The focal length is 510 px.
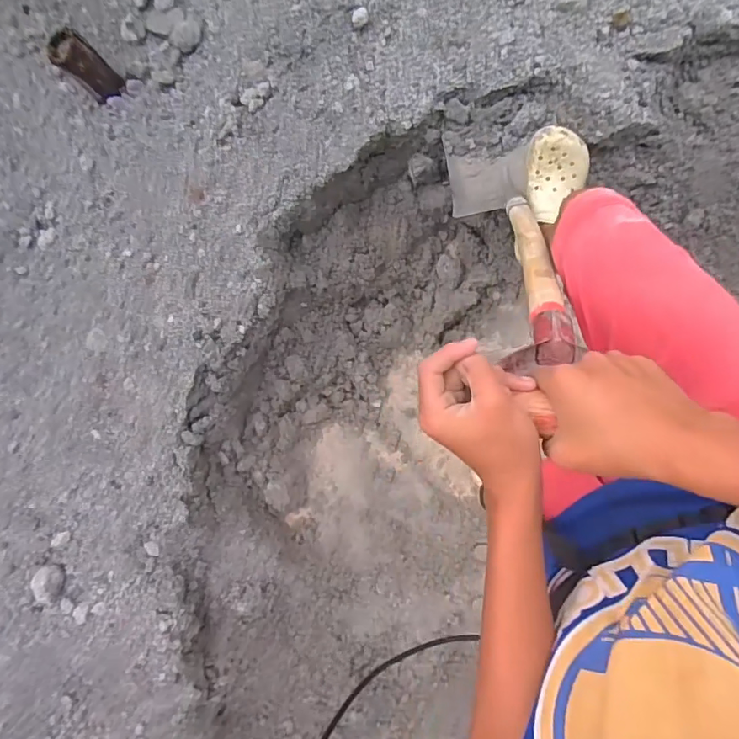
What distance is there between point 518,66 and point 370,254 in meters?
0.505

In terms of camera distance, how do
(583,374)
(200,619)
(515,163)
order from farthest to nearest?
(200,619)
(515,163)
(583,374)

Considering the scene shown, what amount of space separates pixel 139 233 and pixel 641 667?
1.353 meters

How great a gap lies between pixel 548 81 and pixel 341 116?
0.445 m

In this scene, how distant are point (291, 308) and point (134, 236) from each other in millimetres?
448

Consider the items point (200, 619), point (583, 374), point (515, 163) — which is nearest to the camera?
point (583, 374)

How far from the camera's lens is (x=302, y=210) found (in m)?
1.166

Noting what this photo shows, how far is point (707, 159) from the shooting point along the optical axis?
42.49 inches

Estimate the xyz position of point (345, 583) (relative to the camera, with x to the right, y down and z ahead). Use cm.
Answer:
(-6.0, 53.5, 128.7)

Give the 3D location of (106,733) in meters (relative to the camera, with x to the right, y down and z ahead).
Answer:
(-0.635, 0.878, 1.242)

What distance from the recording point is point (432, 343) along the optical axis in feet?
4.360

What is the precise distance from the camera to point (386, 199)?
1.275m

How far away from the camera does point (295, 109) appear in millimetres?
1179

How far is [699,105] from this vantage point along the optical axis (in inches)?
43.04

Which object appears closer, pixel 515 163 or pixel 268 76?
pixel 515 163

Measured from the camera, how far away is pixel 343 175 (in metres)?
1.148

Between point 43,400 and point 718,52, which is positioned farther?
point 43,400

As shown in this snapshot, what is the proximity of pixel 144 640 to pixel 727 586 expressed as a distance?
4.230 ft

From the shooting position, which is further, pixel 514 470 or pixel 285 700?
pixel 285 700

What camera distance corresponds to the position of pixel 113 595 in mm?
1251

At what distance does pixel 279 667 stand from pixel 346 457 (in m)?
0.551

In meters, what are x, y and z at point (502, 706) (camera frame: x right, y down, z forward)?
(0.086, 0.217, 0.332)

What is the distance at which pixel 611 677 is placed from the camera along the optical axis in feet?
0.857
